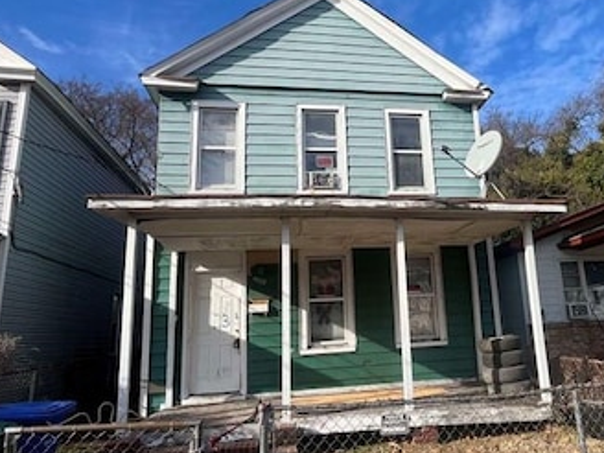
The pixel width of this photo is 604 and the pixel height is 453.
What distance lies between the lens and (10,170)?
30.6 ft

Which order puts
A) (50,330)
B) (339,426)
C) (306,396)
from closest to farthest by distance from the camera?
(339,426), (306,396), (50,330)

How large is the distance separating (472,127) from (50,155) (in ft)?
27.6

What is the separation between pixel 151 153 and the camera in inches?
1035

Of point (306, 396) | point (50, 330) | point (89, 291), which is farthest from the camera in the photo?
point (89, 291)

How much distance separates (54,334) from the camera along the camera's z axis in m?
10.4

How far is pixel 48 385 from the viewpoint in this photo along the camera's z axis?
32.9ft

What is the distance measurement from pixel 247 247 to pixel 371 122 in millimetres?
3380

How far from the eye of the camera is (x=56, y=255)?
34.8 feet

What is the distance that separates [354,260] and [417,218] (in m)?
1.90

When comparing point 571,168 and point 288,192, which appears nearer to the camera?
point 288,192

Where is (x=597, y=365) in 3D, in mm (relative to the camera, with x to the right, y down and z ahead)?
(4765, 2231, 6967)

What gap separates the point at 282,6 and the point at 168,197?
5044mm

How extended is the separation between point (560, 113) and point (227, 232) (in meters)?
21.5

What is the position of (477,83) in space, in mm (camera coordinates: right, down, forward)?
(3662, -2948, 9332)

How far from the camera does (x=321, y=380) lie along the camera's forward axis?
8284 millimetres

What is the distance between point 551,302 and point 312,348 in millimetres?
5392

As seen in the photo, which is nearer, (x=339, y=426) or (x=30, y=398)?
(x=339, y=426)

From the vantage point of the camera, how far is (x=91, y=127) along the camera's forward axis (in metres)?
11.9

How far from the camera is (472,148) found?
886 cm

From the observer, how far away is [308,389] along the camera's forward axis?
324 inches

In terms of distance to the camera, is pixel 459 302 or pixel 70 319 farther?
pixel 70 319

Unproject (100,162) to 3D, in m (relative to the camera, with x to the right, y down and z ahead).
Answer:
(-4.79, -1.59, 12.95)
